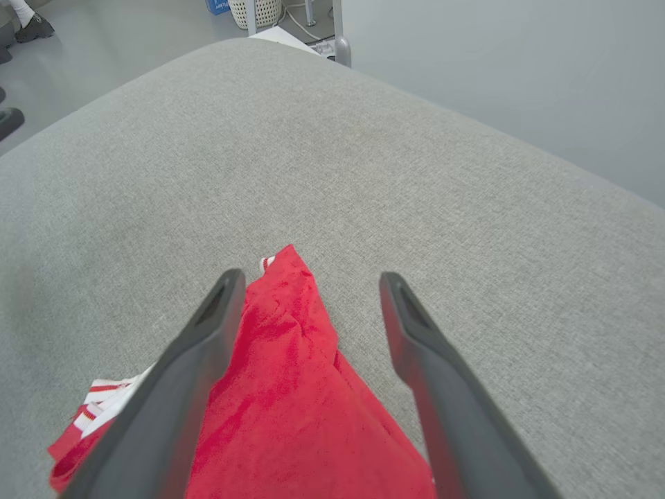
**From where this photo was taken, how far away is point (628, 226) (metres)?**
0.257 m

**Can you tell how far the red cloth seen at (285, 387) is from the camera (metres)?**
0.174 m

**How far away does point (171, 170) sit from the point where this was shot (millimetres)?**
320 mm

